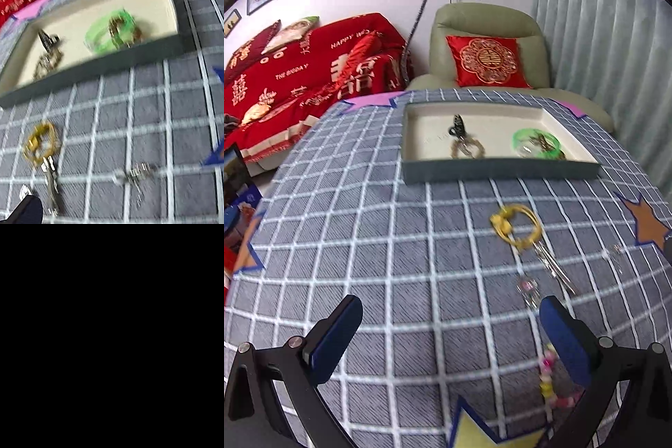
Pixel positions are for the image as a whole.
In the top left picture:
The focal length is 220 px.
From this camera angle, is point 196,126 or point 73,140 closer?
point 196,126

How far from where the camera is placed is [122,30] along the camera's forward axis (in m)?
0.26

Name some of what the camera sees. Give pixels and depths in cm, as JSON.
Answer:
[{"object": "silver clip", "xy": [52, 184], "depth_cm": 21.6}]

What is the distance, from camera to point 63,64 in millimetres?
321

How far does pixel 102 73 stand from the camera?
0.864ft

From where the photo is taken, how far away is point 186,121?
0.19 metres

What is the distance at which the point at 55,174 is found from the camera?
0.22m

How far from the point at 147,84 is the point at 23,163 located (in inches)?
6.97

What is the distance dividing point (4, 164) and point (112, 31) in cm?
23.2

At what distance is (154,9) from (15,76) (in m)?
0.26

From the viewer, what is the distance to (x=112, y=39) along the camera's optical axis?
26.5cm

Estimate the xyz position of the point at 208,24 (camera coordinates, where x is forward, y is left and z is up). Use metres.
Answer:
(0.245, -0.118, 0.114)

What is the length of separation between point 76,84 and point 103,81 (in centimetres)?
4.0

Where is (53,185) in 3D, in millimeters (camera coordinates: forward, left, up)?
(214, 62, -75)

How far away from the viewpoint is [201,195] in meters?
0.15

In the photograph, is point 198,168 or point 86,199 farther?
point 86,199

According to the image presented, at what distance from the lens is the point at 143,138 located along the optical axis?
20.2cm
